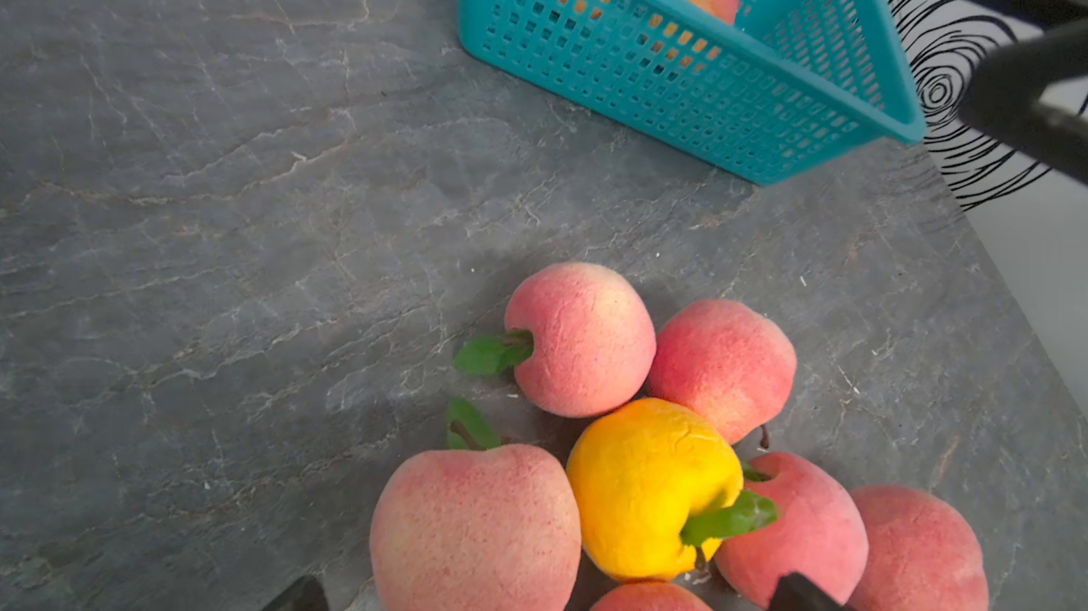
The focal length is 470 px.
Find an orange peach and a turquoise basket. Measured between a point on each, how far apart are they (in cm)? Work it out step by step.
Orange peach: pixel (475, 521), depth ≈ 15.5 cm
Turquoise basket: pixel (767, 93), depth ≈ 30.4 cm
Difference in the image plane ≈ 26.4 cm
Depth difference = 30.4 - 15.5 = 14.9 cm
Straight-line distance = √(difference in the image plane² + depth difference²) = √(26.4² + 14.9²) = 30.3 cm
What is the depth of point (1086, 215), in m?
0.51
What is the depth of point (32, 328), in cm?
18.4
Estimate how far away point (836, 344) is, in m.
0.38
